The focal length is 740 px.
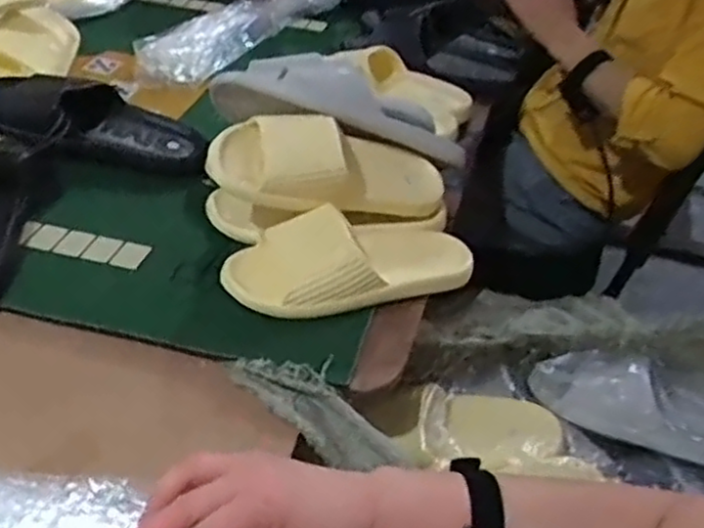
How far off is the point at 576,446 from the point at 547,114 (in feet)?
2.115

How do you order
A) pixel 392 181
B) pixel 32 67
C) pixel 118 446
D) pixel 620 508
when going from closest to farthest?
1. pixel 620 508
2. pixel 118 446
3. pixel 392 181
4. pixel 32 67

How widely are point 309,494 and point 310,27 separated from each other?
103.0cm

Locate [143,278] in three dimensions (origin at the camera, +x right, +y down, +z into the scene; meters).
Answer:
(-0.212, 0.014, 0.754)

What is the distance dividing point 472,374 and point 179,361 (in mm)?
361

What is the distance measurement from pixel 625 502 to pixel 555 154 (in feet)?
2.691

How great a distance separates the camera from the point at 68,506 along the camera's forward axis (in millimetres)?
502

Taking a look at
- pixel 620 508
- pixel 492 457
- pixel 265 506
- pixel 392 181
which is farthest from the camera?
pixel 392 181

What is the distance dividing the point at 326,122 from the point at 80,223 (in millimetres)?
294

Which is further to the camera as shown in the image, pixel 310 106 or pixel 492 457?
pixel 310 106

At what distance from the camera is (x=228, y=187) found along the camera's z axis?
72.2 centimetres

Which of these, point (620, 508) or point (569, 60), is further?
point (569, 60)

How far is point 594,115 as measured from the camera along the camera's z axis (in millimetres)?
1091

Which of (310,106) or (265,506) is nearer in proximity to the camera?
(265,506)

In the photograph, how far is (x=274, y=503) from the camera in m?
0.446

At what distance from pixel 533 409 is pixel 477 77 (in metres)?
0.594

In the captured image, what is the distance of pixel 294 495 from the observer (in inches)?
18.07

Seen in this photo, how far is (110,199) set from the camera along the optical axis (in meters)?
0.834

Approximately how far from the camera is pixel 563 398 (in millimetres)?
820

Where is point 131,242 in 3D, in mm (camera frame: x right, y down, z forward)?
(-233, -22, 783)

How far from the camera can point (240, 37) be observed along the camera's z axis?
1.220 m

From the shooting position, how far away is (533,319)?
875 mm

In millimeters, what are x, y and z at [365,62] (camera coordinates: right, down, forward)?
(19, -293, 1077)
